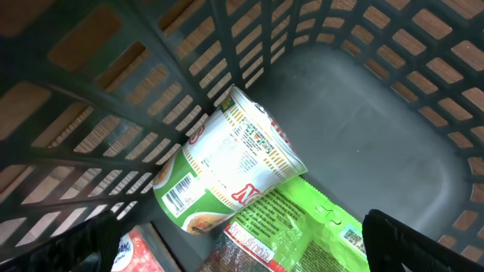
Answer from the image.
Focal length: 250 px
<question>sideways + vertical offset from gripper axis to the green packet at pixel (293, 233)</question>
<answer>It's 1.9 inches to the right and 4.4 inches down in the gripper's frame.</answer>
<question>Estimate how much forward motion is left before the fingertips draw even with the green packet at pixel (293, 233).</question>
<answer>3.8 inches or so.</answer>
